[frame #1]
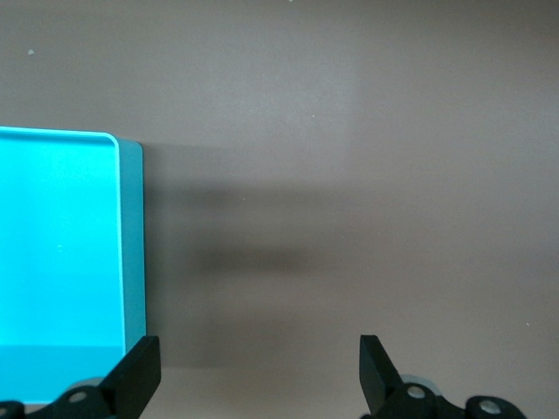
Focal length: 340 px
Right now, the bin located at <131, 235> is 29.8 cm from the gripper tips.
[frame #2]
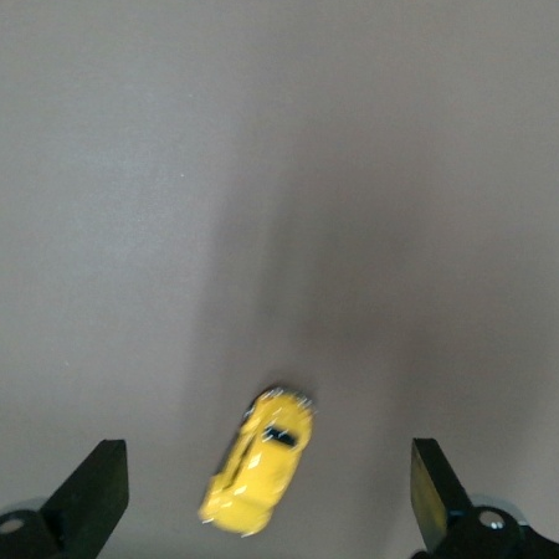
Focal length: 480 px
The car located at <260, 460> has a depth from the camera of 32.1 cm.
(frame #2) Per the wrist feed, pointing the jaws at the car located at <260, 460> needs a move down.
